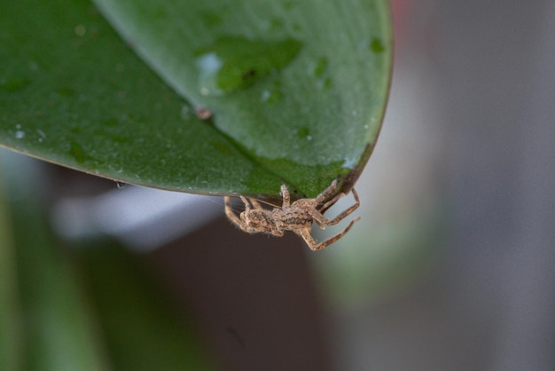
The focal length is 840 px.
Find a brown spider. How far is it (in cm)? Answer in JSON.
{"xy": [293, 216], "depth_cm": 11.4}
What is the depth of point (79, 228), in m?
0.142
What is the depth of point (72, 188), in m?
0.152
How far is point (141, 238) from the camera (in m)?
0.152
